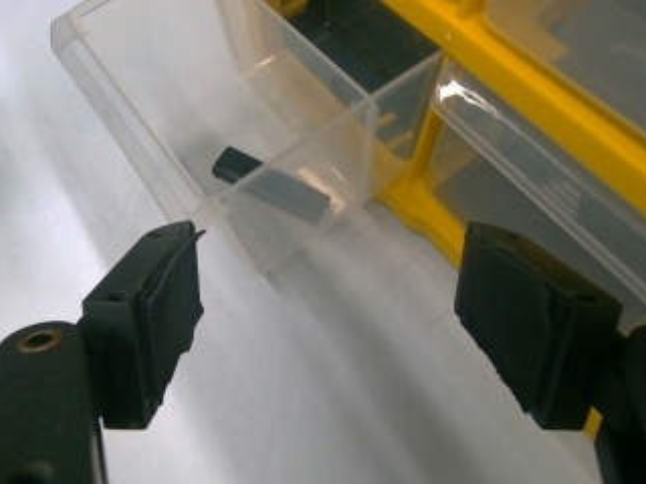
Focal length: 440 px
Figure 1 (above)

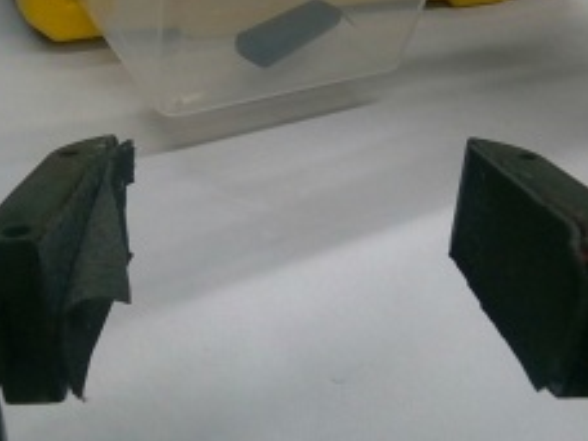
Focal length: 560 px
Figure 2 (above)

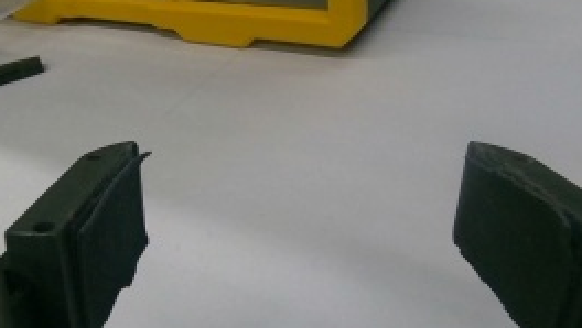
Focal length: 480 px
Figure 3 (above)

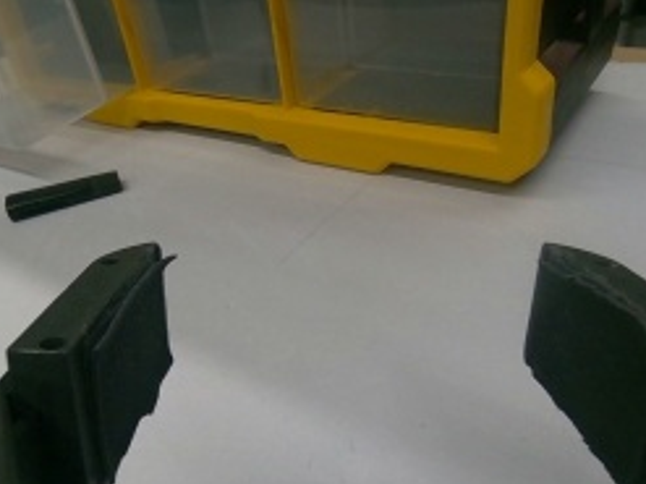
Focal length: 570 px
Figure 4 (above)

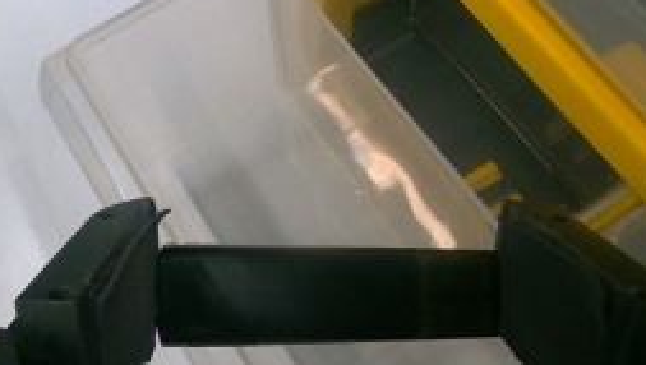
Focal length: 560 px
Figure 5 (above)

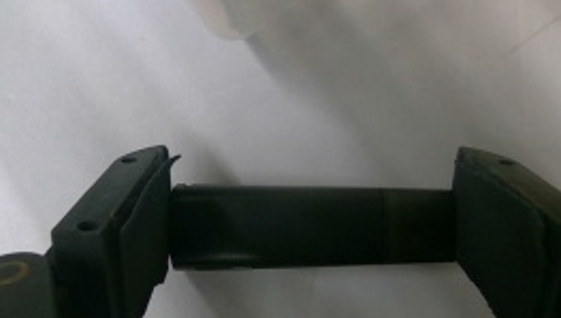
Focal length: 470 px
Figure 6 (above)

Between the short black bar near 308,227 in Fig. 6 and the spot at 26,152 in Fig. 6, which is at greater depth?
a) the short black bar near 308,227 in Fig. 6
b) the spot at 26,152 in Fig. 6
b) the spot at 26,152 in Fig. 6
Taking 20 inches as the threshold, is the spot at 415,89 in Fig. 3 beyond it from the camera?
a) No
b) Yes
a) No
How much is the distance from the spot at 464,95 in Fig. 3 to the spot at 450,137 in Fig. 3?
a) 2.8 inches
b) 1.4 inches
b) 1.4 inches
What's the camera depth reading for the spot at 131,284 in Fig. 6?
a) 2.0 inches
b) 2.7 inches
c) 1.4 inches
b) 2.7 inches
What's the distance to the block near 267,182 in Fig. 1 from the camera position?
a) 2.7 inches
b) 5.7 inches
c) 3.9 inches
b) 5.7 inches
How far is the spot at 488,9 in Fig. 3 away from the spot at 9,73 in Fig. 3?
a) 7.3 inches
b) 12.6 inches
b) 12.6 inches
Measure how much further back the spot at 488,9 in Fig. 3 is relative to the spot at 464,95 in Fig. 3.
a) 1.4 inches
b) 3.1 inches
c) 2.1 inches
b) 3.1 inches
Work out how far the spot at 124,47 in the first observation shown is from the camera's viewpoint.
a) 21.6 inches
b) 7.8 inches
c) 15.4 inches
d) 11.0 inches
b) 7.8 inches
